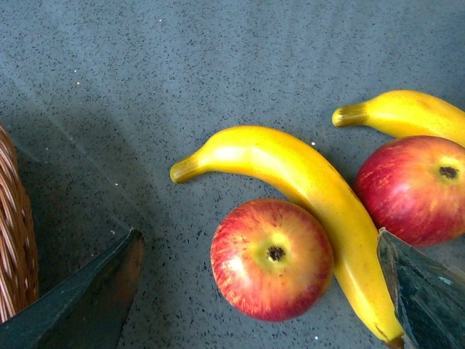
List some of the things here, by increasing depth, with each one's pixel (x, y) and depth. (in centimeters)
- brown wicker basket: [19, 269], 14.2 cm
- red apple: [272, 259], 14.8 cm
- red apple: [412, 187], 17.2 cm
- yellow banana: [277, 158], 20.7 cm
- yellow banana: [397, 113], 23.3 cm

